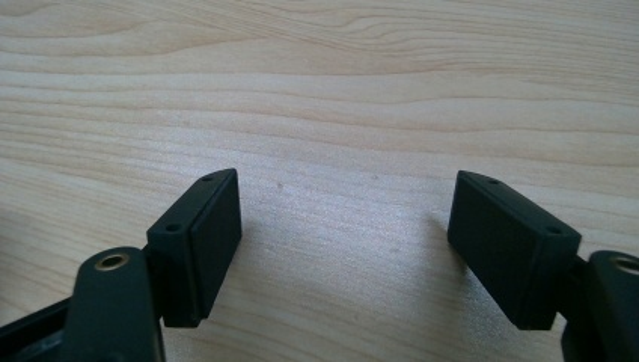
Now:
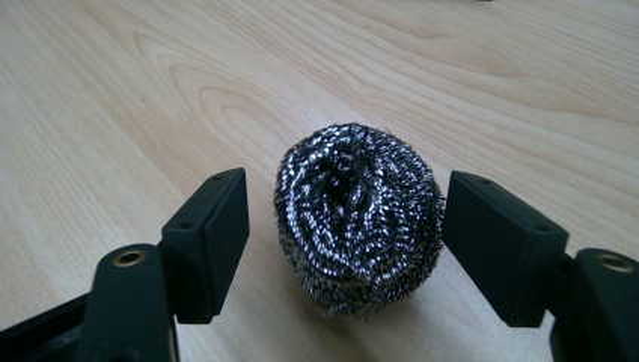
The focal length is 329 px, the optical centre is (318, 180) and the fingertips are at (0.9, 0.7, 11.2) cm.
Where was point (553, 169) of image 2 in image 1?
[168, 115]
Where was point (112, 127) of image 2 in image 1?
out of view
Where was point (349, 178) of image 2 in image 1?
out of view
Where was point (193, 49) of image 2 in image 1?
out of view
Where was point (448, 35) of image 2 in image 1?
[54, 3]
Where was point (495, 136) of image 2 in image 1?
[103, 103]
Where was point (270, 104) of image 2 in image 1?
out of view
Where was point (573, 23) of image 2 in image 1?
out of view
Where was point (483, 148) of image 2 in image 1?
[88, 122]
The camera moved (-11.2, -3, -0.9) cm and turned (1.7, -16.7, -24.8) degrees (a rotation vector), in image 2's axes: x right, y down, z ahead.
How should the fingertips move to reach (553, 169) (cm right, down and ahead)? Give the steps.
Match in image 1: (168, 115)
Lens distortion: small
Corrected for the turn = (168, 115) rotated by (-1.7, 16.7, 24.8) degrees = (306, 96)
Parallax in x = 306 - 553 = -247 px
Pixels from centre = 306 - 318 = -12 px
Depth = (focal length * move right - pixels from centre * move ahead) / parallax = (329 * (-11.2) - (-12) * (-0.9)) / (-247) = (-3684.8 - 10.8) / (-247) = -3695.6 / (-247) = 15.0 cm
Right of the camera ~ 10.9 cm
Down from the camera ~ -0.5 cm
From the fingertips = (right, down, depth) - fingertips = (10.9, -0.5, 15.0) - (0.9, 0.7, 11.2) = (10.0, -1.2, 3.8) cm
Would the fingertips close on that exact spot? no
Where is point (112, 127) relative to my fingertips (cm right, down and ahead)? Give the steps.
Match in image 1: out of view, so can't triangulate
Depth ~ 17.3 cm
Right of the camera ~ -11.0 cm
Down from the camera ~ -2.8 cm
From the fingertips = (right, down, depth) - fingertips = (-11.0, -2.8, 17.3) - (0.9, 0.7, 11.2) = (-11.9, -3.5, 6.1) cm
Would the fingertips close on that exact spot? no
